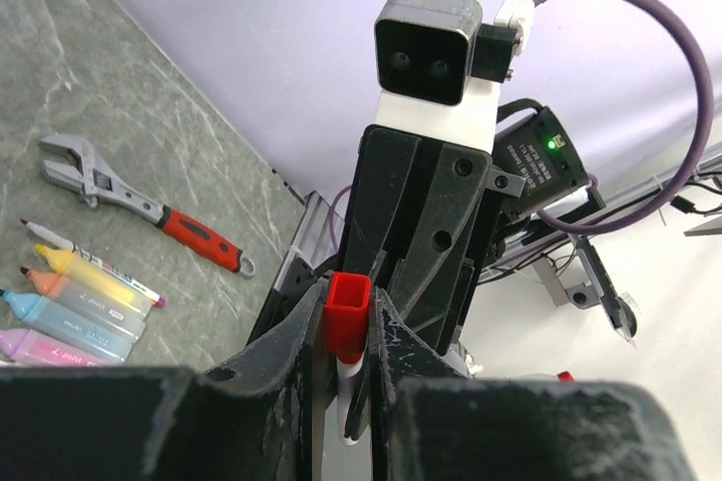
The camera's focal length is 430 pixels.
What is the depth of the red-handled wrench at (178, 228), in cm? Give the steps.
True span: about 25.5 cm
Edge pixels: (39, 144), (254, 274)
Span in pixels = sqrt((254 - 39)^2 + (274 - 144)^2) = 251 px
Distance from the camera = focal length * true span / span in pixels = 430 * 25.5 / 251 = 43.7 cm
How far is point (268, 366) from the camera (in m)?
0.079
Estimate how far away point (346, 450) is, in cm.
52.5
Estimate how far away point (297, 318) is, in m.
0.109
